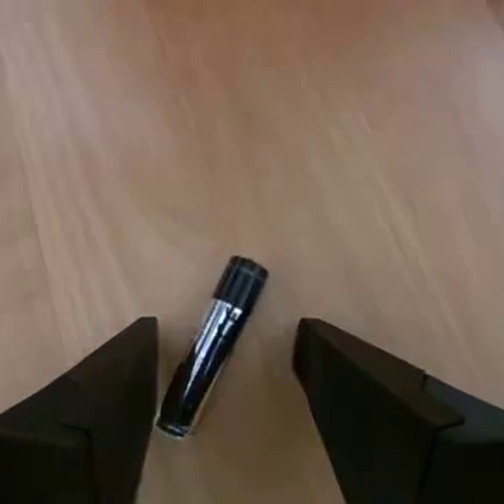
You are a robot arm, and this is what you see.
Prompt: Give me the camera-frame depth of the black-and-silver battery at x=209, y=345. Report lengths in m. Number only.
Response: 0.100

